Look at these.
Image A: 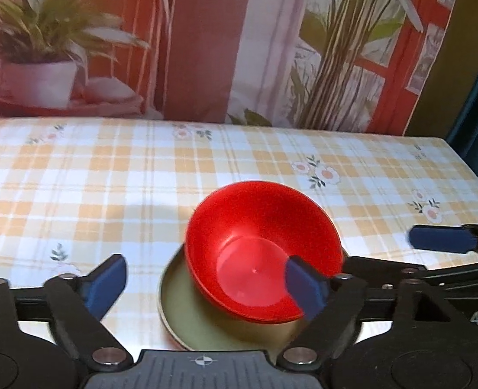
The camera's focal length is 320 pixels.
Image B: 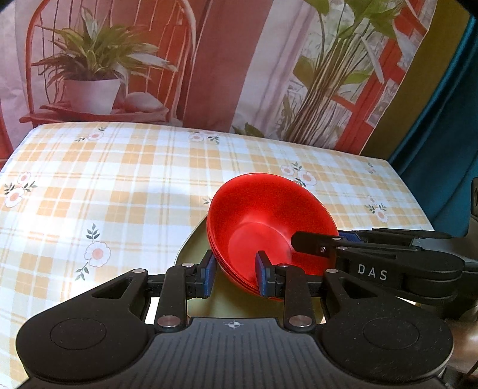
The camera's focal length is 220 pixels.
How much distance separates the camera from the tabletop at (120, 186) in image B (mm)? around 280 millimeters
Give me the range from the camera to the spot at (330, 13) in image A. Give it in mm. around 461 millimeters
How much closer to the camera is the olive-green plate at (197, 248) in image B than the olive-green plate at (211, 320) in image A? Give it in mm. 50 millimeters
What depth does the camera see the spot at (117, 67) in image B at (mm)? around 354 millimeters
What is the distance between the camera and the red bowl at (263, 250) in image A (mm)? around 285 millimeters
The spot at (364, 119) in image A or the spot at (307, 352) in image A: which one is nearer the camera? the spot at (307, 352) in image A
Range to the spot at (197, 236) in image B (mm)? around 210 millimeters
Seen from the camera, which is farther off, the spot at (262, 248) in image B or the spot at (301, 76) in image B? the spot at (301, 76) in image B
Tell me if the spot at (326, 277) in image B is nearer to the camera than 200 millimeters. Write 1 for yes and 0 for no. 1
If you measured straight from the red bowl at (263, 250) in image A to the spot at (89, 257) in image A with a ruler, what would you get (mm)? around 165 millimeters
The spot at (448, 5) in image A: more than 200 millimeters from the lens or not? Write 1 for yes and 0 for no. 1
